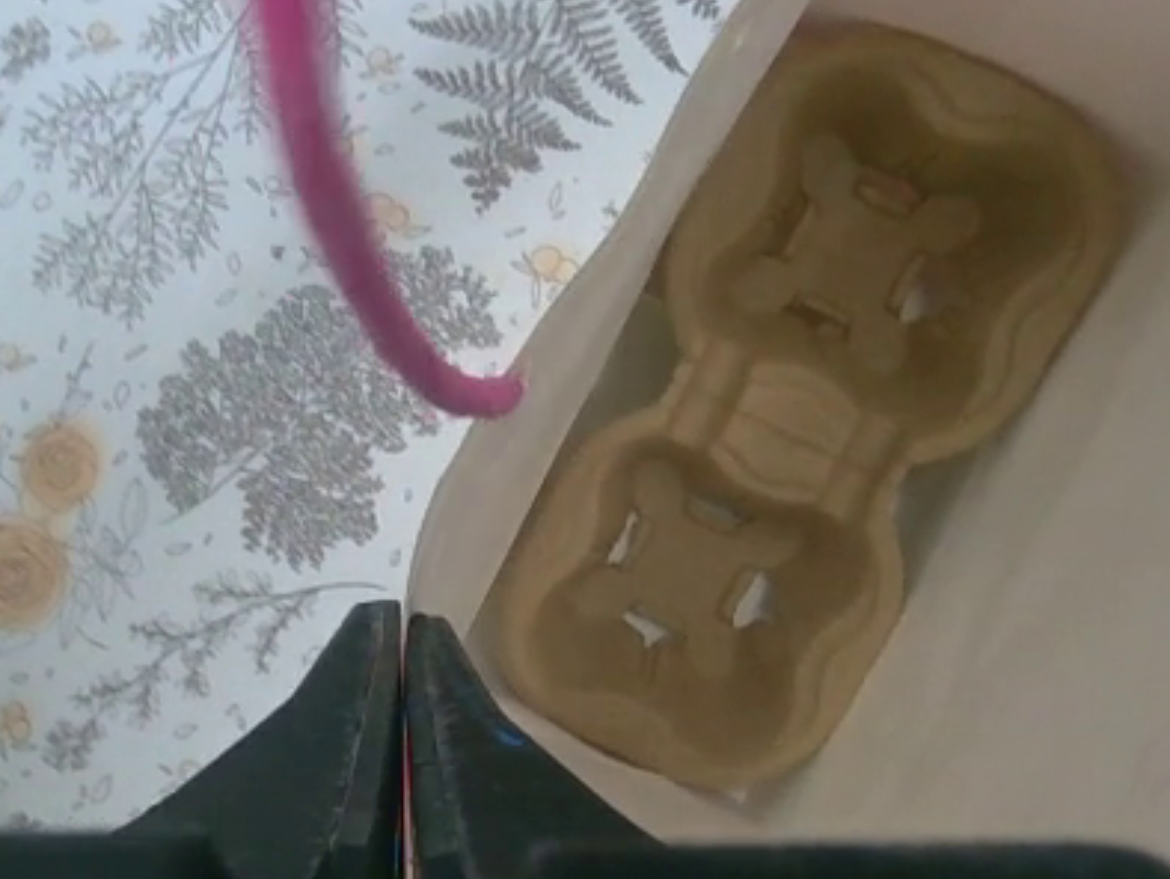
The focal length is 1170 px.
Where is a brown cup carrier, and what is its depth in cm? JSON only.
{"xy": [895, 239], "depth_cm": 31.2}
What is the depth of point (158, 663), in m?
0.402
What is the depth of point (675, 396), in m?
0.324
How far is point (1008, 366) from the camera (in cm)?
30.6
